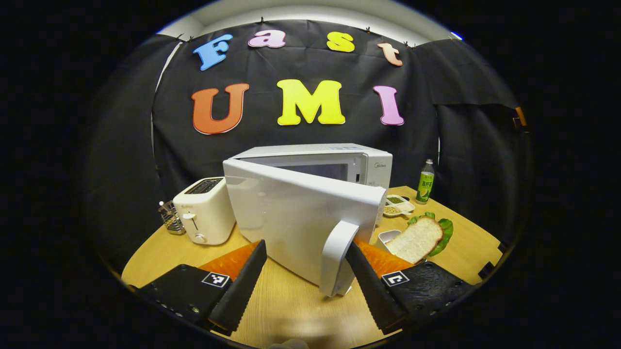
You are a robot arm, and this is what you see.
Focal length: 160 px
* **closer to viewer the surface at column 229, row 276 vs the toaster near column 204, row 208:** the surface at column 229, row 276
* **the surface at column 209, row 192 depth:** 32 centimetres
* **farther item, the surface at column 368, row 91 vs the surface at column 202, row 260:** the surface at column 368, row 91
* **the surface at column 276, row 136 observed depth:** 67 centimetres
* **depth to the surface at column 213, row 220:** 30 centimetres
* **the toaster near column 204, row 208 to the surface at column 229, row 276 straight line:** 28 centimetres
